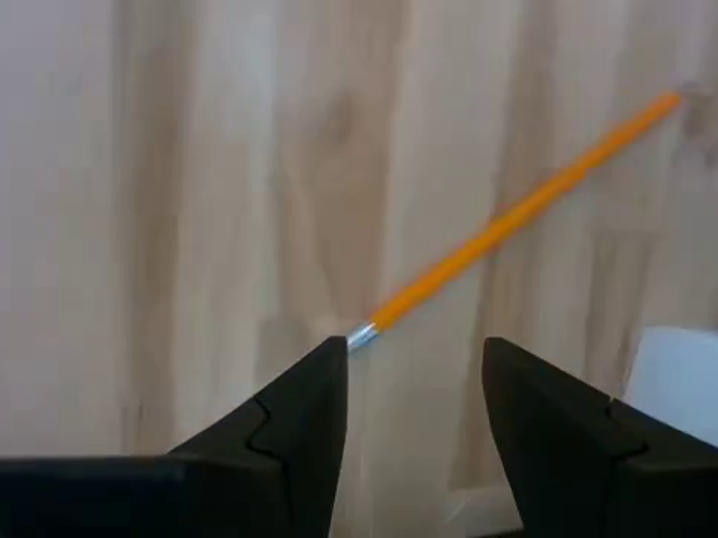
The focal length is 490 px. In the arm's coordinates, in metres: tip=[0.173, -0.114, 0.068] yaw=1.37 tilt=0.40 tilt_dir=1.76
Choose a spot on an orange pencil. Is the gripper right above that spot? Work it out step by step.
Orange pencil: pixel (519, 220)
Where the gripper would land: (333, 292)
Gap right in the picture: about 0.075 m
Gap up in the picture: about 0.023 m
Picture right, in the arm's axes = (cos(yaw), sin(yaw)) = (cos(1.37), sin(1.37)) = (0.199, 0.980)
Picture up, in the arm's axes = (-sin(yaw), cos(yaw)) = (-0.980, 0.199)
Move = gap right * picture right + gap up * picture up = 0.075 * (0.199, 0.980) + 0.023 * (-0.980, 0.199) = (-0.008, 0.078) m
Goal = tip + move = (0.173, -0.114) + (-0.008, 0.078) = (0.165, -0.036) m
Length of the move = sqrt((-0.008)^2 + 0.078^2) = 0.078 m
Lined up (within 0.02 m)? 0.078 >= 0.02, so no
